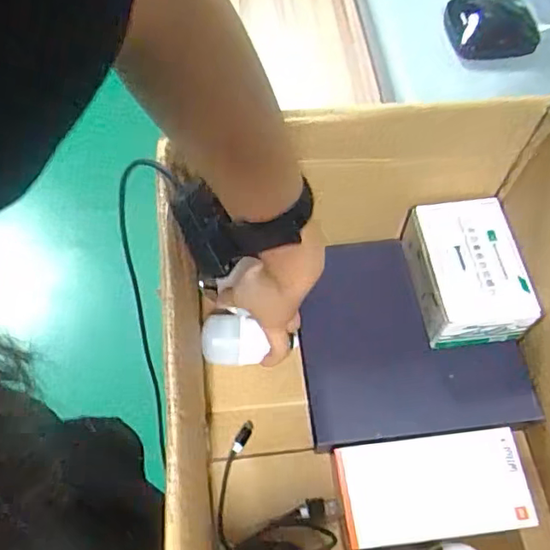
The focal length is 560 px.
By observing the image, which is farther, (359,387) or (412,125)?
(359,387)

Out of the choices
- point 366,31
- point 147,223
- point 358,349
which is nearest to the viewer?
point 147,223

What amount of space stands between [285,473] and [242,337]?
0.136 metres

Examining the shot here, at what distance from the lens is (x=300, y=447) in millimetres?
546

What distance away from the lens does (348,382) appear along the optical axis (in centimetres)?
52.4

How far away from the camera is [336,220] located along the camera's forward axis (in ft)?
1.850

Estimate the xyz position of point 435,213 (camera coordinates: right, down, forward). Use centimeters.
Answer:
(15.0, -5.7, 52.4)

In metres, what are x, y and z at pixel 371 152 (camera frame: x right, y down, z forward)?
(0.083, -0.105, 0.477)

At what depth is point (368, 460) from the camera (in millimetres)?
488

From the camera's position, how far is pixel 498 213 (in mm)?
534

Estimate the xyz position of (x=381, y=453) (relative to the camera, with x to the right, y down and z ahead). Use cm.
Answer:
(9.3, 15.6, 49.0)

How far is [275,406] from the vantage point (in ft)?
1.841

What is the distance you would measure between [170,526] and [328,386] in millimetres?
253

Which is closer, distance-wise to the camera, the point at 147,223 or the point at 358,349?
the point at 147,223

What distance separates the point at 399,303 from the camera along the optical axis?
0.557 meters

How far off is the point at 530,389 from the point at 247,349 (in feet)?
0.864

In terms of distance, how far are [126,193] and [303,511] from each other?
0.324m

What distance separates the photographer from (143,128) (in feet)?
1.326

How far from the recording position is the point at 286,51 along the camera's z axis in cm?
150.5

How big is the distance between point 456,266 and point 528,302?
0.067 m

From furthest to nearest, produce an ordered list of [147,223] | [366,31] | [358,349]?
[366,31] > [358,349] > [147,223]

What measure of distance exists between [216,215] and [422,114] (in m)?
0.184
